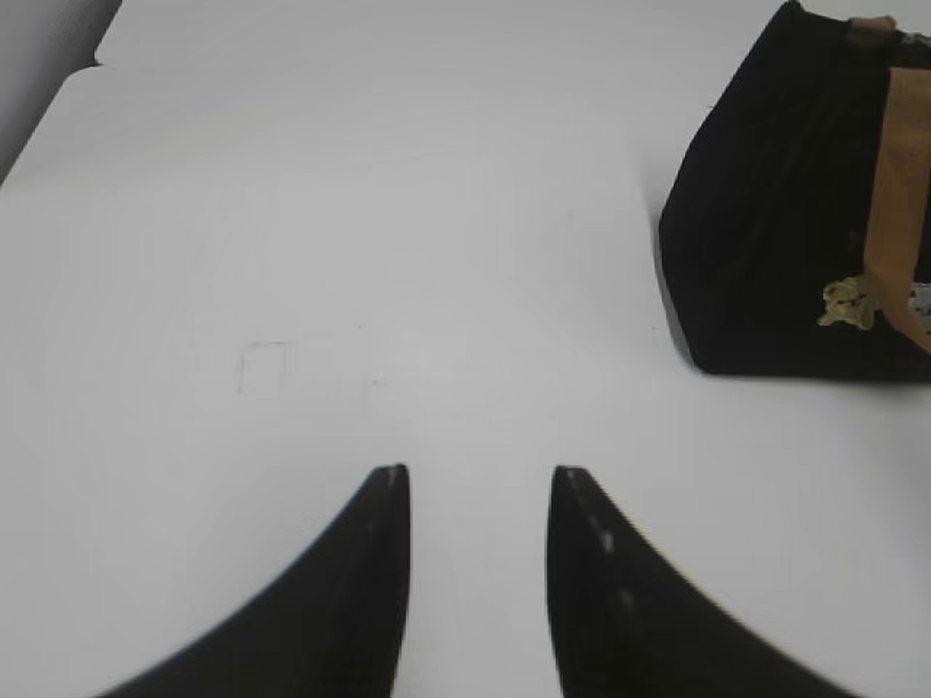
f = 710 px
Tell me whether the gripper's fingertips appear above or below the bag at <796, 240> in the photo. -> The gripper's fingertips appear below the bag at <796, 240> in the photo.
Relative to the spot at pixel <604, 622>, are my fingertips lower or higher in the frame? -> The fingertips are higher in the frame.
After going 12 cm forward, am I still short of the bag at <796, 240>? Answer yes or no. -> yes
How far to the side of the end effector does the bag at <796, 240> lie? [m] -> I'd say 0.162 m right.
